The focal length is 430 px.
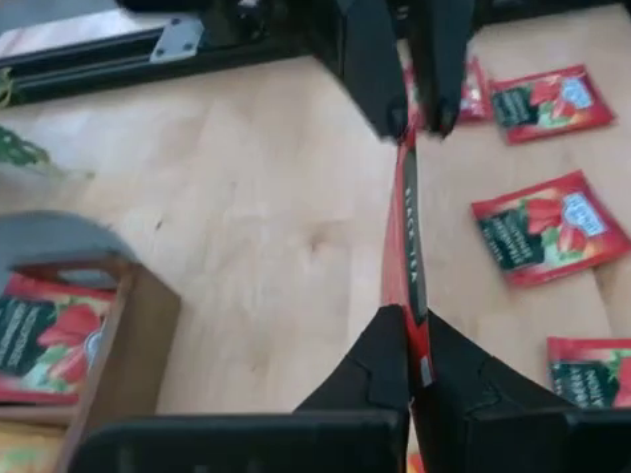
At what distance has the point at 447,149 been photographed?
0.307 meters

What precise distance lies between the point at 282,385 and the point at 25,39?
2.043 feet

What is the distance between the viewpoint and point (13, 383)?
226 mm

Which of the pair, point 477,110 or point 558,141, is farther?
point 477,110

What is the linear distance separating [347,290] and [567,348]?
0.126 metres

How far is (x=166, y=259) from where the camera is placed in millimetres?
322

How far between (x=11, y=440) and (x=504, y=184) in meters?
0.304

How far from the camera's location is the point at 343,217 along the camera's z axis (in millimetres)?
299

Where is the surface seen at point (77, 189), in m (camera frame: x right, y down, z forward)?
(-0.209, -0.042, 0.401)

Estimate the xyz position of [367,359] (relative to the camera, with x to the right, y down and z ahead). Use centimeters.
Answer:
(0.9, 2.1, 7.4)

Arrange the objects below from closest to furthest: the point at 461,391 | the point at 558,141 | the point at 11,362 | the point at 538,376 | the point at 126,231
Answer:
the point at 461,391
the point at 538,376
the point at 11,362
the point at 558,141
the point at 126,231

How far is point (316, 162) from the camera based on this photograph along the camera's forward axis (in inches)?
13.24

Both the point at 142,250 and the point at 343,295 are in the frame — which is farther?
the point at 142,250

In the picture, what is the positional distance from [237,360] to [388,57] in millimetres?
205

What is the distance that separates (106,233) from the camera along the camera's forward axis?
0.356m

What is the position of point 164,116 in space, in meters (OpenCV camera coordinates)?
(-0.145, -0.116, 0.432)

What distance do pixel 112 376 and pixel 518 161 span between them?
0.275 m

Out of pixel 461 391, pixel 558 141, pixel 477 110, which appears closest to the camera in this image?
pixel 461 391

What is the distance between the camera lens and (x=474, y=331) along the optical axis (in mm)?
228

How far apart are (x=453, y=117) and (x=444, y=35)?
22mm

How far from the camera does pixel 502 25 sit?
37.0 centimetres

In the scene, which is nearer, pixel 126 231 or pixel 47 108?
pixel 126 231

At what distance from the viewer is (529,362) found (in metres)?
0.211
